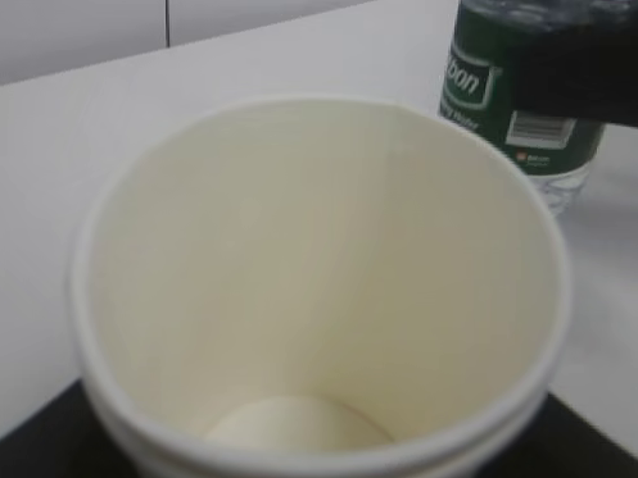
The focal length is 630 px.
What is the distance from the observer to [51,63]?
1.354 feet

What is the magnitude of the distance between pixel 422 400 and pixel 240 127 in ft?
0.226

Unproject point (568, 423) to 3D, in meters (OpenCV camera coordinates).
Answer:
(0.034, 0.025, 0.091)

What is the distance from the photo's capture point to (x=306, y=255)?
0.441 feet

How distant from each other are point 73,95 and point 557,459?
1.166 feet

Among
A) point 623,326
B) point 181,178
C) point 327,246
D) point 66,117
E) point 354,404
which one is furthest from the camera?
point 66,117

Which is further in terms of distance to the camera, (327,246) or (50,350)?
(50,350)

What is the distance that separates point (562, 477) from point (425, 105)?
0.363 metres

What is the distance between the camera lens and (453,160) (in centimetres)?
11.1

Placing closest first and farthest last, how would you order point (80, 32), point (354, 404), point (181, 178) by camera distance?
point (181, 178) → point (354, 404) → point (80, 32)

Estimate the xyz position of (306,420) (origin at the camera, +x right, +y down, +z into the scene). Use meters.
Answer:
(-0.003, 0.045, 0.160)

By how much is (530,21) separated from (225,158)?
0.439 ft

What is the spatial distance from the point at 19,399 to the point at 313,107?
13.7 centimetres

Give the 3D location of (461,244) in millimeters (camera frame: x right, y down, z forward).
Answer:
(25, 1, 114)

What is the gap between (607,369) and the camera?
0.231 meters

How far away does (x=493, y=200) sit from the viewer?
0.105 metres

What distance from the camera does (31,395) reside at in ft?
0.634

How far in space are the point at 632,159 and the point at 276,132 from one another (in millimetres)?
334

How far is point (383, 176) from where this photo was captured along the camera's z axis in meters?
0.121

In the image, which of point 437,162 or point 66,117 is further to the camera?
point 66,117

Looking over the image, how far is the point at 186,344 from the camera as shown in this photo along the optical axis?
13.0 cm

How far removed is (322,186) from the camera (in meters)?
0.124

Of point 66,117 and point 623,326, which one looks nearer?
point 623,326
